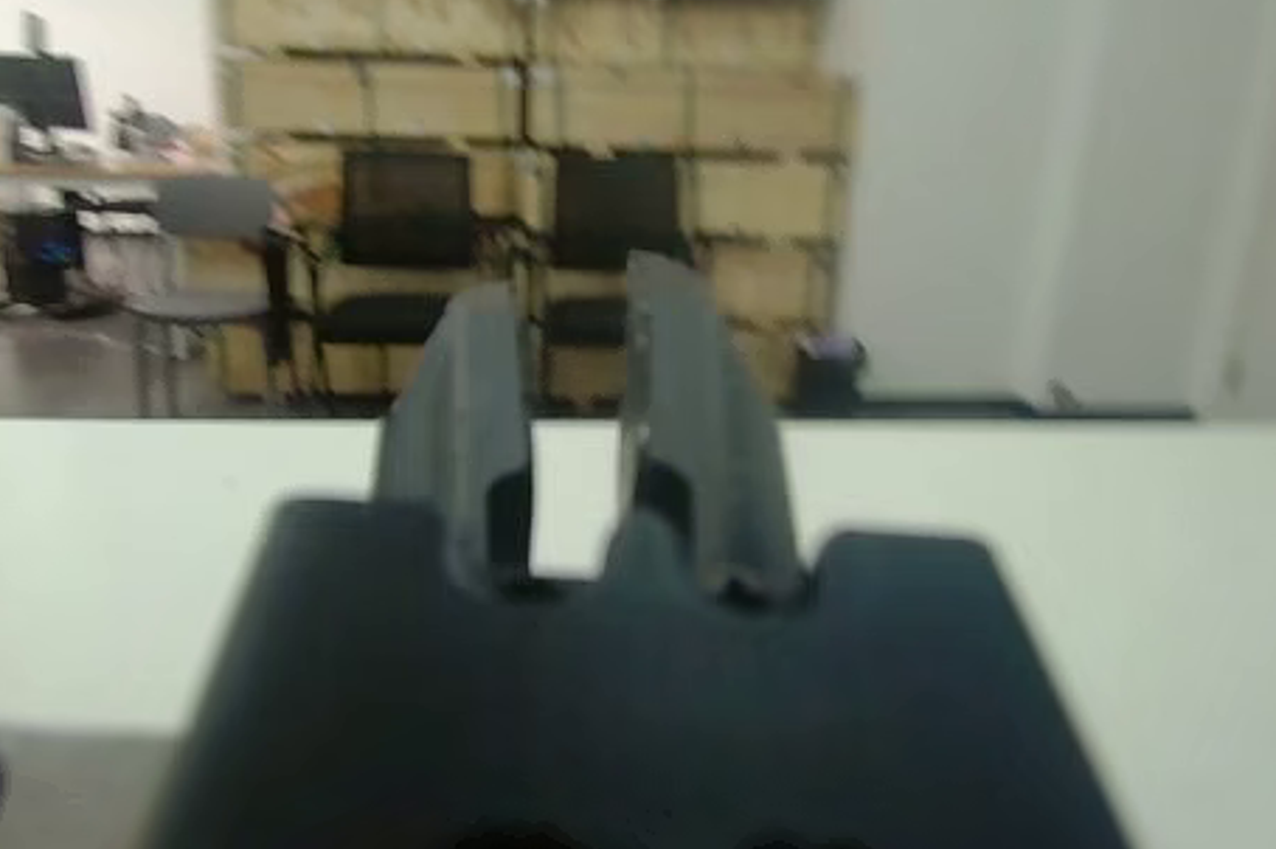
**How far is the box at pixel 586,108 from where the picture was taken? (Unit: feet)**
roughly 8.9 feet

**Determine the length of the box at pixel 586,108. (Unit: feet)**
roughly 1.7 feet

**Let's figure out how wide the box at pixel 586,108 is. (Unit: feet)**
roughly 0.8 feet

